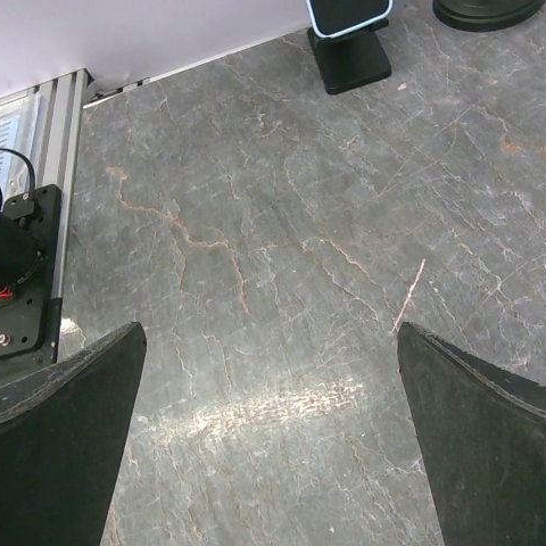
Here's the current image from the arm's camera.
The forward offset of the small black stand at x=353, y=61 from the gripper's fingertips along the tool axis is 0.392 m.
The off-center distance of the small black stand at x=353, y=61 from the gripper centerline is 0.086 m to the right.
